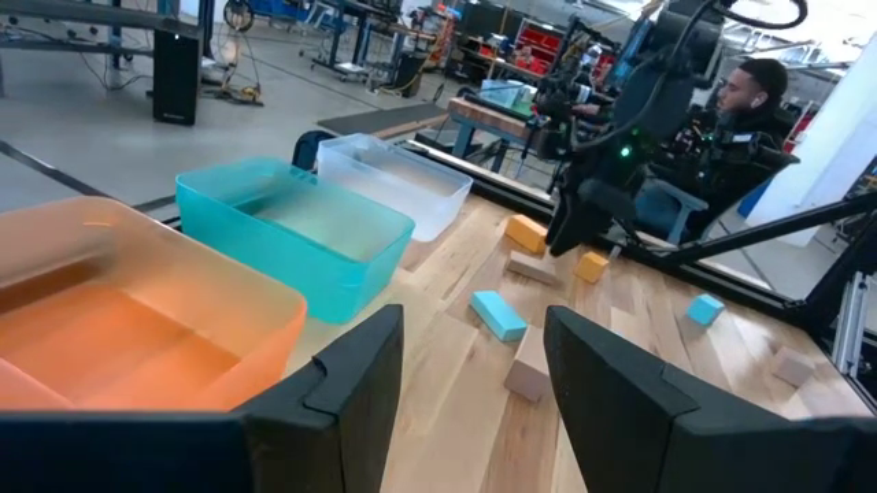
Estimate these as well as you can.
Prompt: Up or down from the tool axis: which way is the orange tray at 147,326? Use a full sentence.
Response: In the end effector's frame, the vertical direction toward the orange tray at 147,326 is down.

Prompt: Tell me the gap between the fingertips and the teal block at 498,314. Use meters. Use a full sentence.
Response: From the fingertips, the distance to the teal block at 498,314 comes to 0.328 m.

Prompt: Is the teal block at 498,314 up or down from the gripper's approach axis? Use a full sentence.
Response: In the gripper frame, pointing straight at the teal block at 498,314 requires the gripper to move down.

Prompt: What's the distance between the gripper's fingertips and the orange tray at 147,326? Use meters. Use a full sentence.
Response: The orange tray lies roughly 0.291 m from the fingertips.

